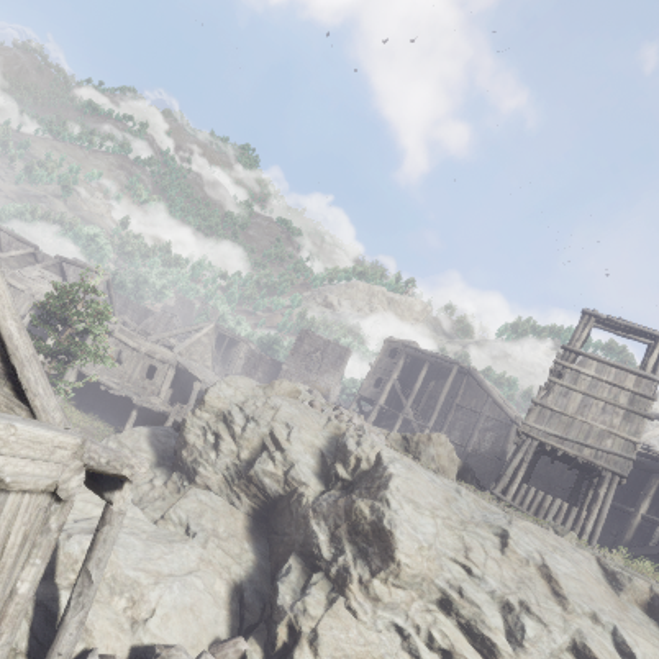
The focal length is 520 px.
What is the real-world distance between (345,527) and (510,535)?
413cm

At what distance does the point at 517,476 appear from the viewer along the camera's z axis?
2068cm

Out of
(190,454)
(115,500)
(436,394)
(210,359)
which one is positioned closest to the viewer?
(115,500)

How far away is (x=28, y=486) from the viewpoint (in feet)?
20.5

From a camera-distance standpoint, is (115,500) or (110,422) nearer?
(115,500)

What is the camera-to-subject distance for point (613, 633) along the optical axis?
1240cm

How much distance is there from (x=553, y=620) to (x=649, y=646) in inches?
100

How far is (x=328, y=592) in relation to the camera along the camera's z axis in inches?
475

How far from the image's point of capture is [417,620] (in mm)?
11816

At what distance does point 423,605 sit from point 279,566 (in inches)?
159

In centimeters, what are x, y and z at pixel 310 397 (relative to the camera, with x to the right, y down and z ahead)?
(-88, 284, 2127)

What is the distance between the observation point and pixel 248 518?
15.8 m

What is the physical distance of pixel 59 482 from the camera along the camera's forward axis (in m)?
6.74

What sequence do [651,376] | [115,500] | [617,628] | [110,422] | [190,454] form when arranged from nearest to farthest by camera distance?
1. [115,500]
2. [617,628]
3. [190,454]
4. [651,376]
5. [110,422]

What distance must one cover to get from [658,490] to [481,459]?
14.5m

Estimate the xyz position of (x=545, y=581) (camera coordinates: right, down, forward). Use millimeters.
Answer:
(5040, 6057, 13001)

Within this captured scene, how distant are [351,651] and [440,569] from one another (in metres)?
2.85

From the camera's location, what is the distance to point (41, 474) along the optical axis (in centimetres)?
640

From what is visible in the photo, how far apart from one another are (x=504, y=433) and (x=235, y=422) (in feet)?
93.1

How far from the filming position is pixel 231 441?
16.8 m

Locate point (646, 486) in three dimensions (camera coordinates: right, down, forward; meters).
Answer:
(13.70, 7.00, 24.73)

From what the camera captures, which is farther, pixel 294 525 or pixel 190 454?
pixel 190 454
